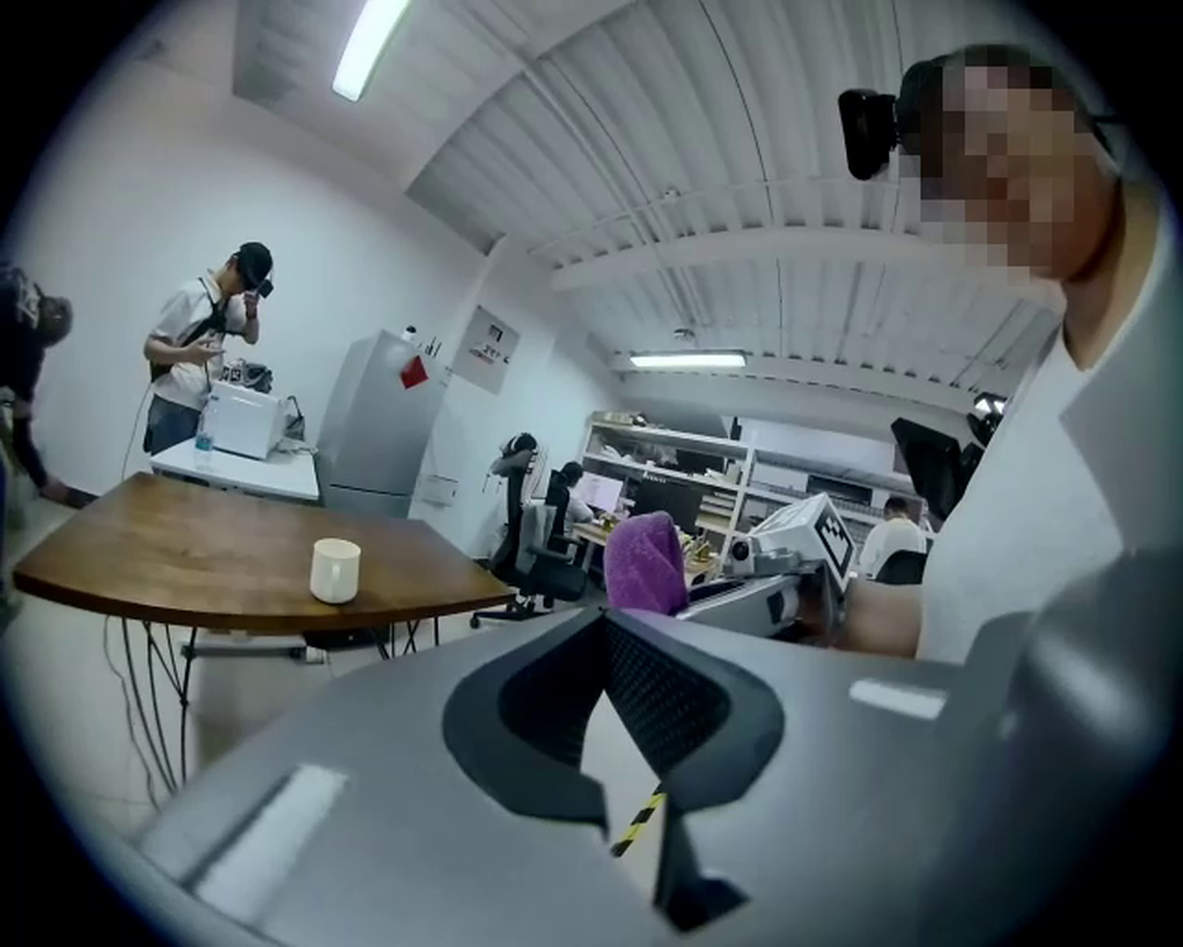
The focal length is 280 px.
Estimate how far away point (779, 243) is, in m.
1.360
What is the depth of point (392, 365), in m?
1.325
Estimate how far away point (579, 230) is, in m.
1.954
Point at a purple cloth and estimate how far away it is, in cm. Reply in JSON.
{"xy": [642, 553], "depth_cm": 15.7}
